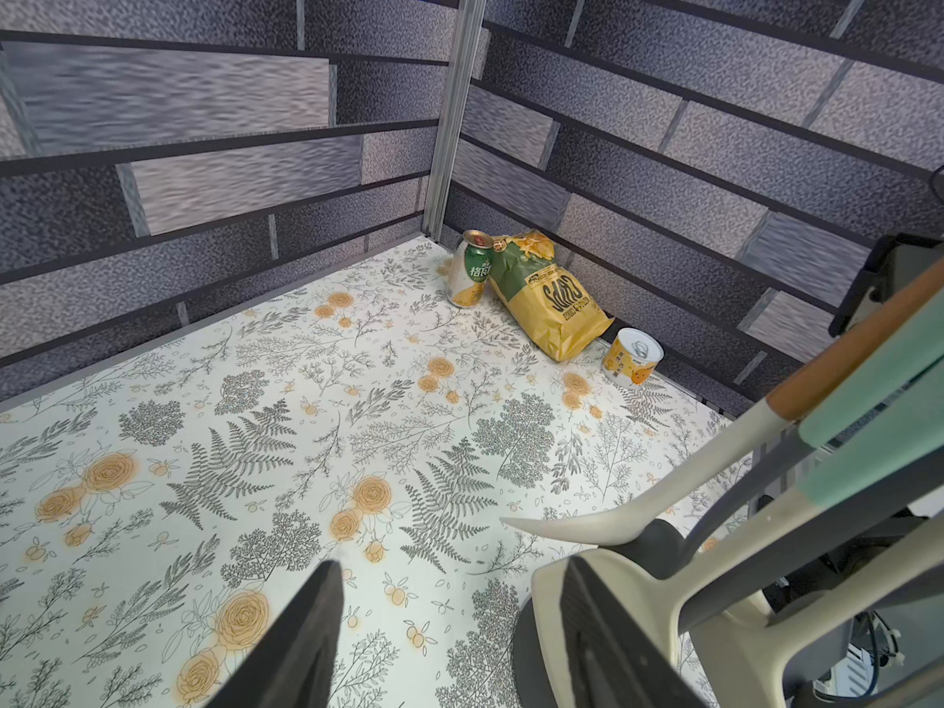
(1) If we only count the gripper's forward direction, how far is the mint-green handle at 871,458 from the fingertips? Roughly is fine.
Solution: 48 millimeters.
(2) left or right of the gripper, the mint-green handle at 871,458?
Solution: Right.
